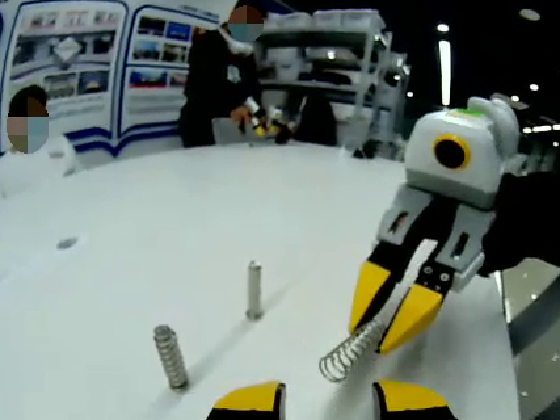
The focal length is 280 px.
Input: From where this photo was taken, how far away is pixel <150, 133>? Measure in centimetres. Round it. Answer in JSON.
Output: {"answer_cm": 214}
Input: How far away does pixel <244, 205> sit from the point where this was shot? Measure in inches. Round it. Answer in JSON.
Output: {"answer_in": 21}
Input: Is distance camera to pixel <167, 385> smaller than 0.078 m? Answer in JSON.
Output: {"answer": false}
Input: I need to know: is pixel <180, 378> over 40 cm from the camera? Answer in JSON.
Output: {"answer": false}
